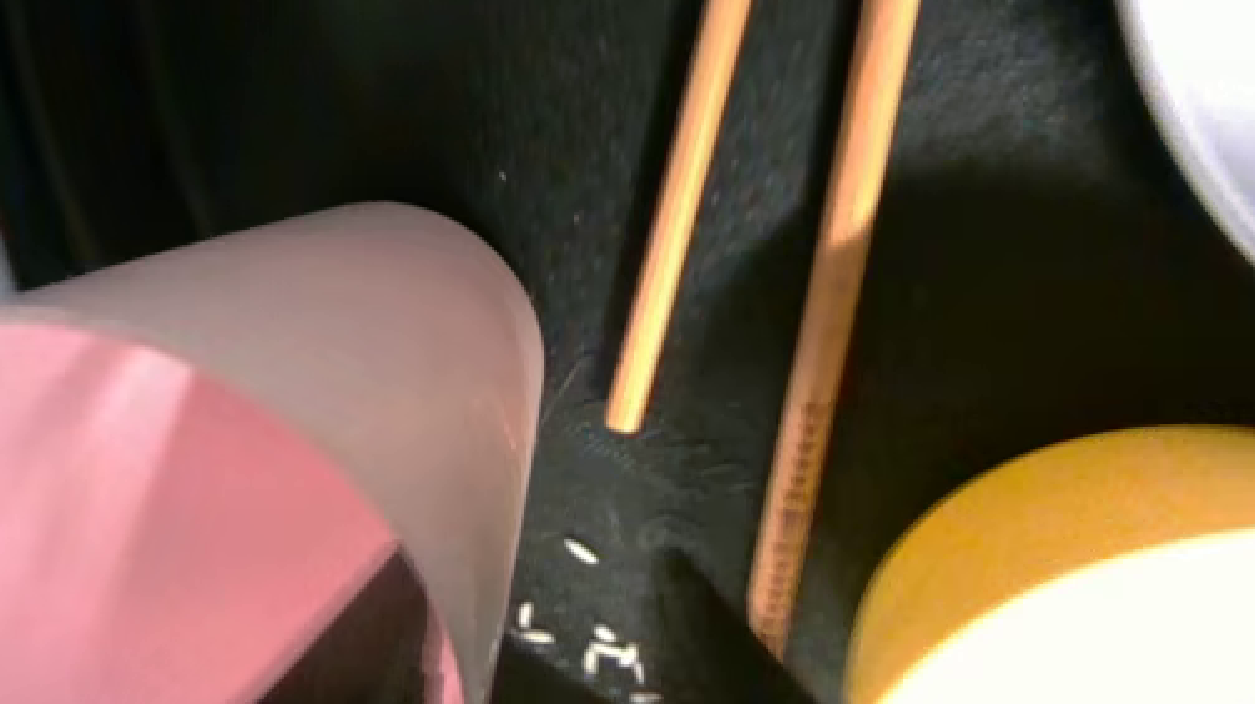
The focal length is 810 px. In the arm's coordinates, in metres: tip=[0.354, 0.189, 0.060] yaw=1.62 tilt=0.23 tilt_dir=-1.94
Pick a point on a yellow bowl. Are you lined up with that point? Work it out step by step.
Yellow bowl: at (1106, 560)
Going straight down, the gripper lands at: (608, 365)
Gap right in the image ≈ 0.076 m
Gap up in the image ≈ -0.010 m
Image right, in the arm's axes = (cos(yaw), sin(yaw)) = (cos(1.62), sin(1.62)) = (-0.049, 0.999)
Image up, in the arm's axes = (-sin(yaw), cos(yaw)) = (-0.999, -0.049)
Move = gap right × image right + gap up × image up = 0.076 × (-0.049, 0.999) + (-0.010) × (-0.999, -0.049) = (0.006, 0.076) m
Target = tip + move = (0.354, 0.189) + (0.006, 0.076) = (0.360, 0.265) m
Length of the move = √(0.006² + 0.076²) = 0.076 m
Lined up (within 0.02 m)? 0.076 ≥ 0.02, so no
